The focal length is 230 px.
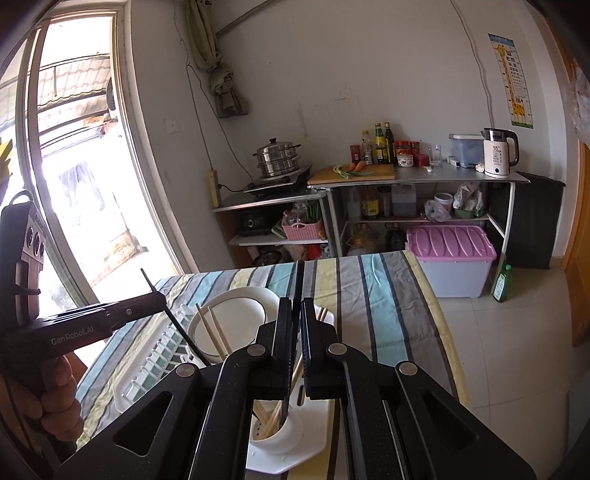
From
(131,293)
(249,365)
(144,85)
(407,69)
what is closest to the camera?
(249,365)

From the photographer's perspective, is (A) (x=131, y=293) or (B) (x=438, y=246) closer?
(B) (x=438, y=246)

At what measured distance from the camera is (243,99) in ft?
4.50

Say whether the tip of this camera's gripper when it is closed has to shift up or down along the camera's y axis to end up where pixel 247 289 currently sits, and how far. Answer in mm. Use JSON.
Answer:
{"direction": "down", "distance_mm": 32}

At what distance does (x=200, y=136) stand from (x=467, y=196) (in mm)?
1687

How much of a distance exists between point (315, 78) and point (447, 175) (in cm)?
100.7

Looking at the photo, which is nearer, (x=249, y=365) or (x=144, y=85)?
(x=249, y=365)

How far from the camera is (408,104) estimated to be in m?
1.05

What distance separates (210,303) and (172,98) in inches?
50.66

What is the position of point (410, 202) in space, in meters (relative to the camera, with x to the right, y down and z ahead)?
(0.710, -0.275, 1.223)

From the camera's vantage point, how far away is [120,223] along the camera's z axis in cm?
290.6

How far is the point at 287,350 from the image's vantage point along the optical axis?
0.271 ft

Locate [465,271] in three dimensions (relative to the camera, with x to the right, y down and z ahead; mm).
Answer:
(913, 126, 949)

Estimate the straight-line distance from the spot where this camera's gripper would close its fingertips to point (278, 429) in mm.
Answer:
151

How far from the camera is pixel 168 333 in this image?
0.41 metres

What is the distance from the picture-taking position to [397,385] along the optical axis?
0.06 meters

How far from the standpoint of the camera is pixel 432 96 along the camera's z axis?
3.136 ft

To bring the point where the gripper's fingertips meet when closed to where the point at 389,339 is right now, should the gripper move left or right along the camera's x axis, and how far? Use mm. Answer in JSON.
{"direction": "right", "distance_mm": 145}

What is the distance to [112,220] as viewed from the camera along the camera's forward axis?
8.086 feet

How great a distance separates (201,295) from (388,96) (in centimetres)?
143.2

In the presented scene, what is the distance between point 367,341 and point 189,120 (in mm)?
1441

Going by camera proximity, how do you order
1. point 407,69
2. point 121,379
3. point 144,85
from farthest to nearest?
point 407,69, point 144,85, point 121,379

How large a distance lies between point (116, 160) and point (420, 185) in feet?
10.72

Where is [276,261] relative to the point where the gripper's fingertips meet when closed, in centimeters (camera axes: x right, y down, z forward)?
(-11.3, 5.8, 138.4)

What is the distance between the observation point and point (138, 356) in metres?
0.35

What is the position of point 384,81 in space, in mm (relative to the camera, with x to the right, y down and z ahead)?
(557, -1020, 1032)

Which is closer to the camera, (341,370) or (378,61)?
(341,370)
